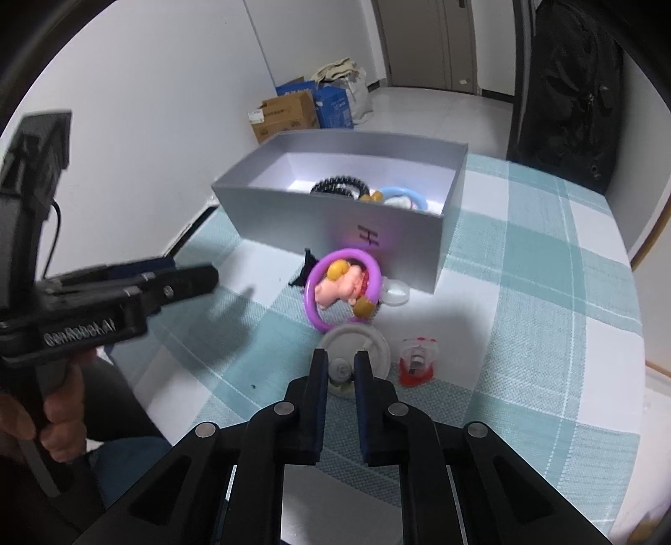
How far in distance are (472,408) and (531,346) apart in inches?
2.11

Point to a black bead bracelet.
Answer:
[338, 184]

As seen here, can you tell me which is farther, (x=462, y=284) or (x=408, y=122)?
(x=408, y=122)

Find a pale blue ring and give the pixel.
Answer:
[403, 191]

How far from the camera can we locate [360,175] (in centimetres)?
22.2

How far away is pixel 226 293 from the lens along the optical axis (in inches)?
7.57

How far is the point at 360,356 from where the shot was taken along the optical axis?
11.2 cm

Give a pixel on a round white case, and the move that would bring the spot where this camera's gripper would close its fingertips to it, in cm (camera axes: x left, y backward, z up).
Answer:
[356, 342], offset (-0.7, -1.0, 0.8)

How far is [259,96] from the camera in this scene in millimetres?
950

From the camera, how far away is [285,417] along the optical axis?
7.2 cm

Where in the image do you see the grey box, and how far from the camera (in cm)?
[336, 222], 14.7 cm

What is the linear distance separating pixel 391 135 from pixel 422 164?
0.034m

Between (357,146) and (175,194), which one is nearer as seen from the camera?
(357,146)

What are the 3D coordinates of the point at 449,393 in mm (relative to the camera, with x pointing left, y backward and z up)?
(-57, -120, -54)

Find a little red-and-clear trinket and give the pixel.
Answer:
[414,362]

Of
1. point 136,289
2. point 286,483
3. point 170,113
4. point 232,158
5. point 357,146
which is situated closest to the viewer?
point 136,289

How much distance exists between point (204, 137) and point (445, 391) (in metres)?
1.163

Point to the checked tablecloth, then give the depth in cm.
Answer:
(545,293), 13.7 cm

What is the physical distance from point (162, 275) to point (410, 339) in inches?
5.49

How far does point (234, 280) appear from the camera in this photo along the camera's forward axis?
19.9 cm

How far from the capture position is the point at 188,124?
0.733 m

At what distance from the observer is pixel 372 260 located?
147 millimetres

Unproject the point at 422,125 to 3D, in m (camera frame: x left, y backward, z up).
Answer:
(-0.465, -1.207, 0.945)
